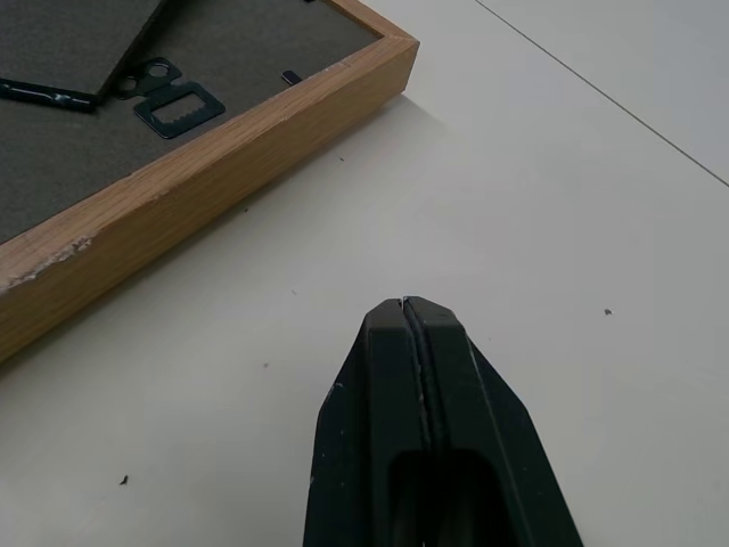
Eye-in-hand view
d(the point at (x=141, y=470), the point at (x=57, y=425)) (centimetres)	2.1
distance from camera to the point at (x=57, y=425) (centimetres)	9.7
d_depth(the point at (x=277, y=29), the point at (x=139, y=90)) (centimetres)	2.6
3D dist the point at (x=139, y=140) to the point at (x=277, y=29) (centimetres)	6.7
proximity winner the point at (x=147, y=527) vs the point at (x=139, y=140)	point at (x=147, y=527)
the point at (x=302, y=131) depth (from camera) (centimetres)	13.4
